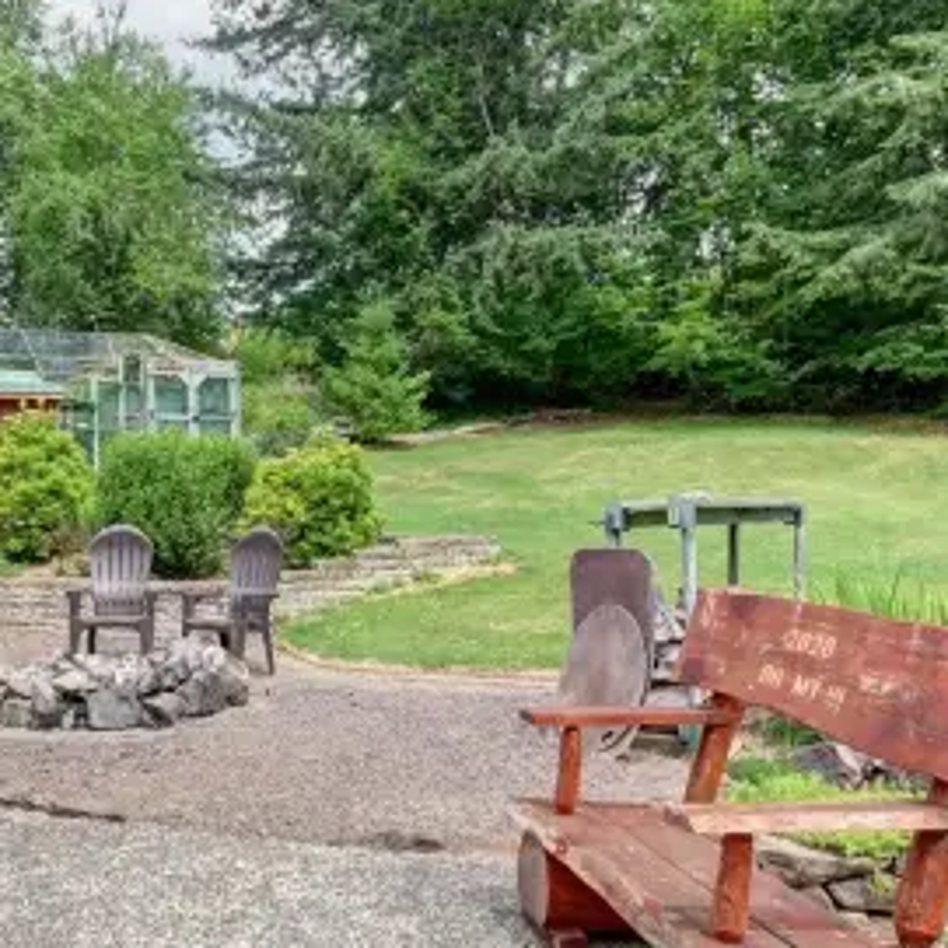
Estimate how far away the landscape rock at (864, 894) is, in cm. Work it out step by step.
Edge pixels: (824, 888), (895, 888)
True size ~ 20.9 cm
Size in the image = 895 - 824 = 71 px
Focal length ~ 1180 px
Depth = focal length * true size / size in the image = 1180 * 20.9 / 71 = 347.4 cm
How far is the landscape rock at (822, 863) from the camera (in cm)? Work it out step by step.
Edge pixels: (757, 849), (872, 875)
True size ~ 35.1 cm
Size in the image = sqrt((872 - 757)**2 + (875 - 849)**2) = 118 px
Depth = focal length * true size / size in the image = 1180 * 35.1 / 118 = 351.0 cm
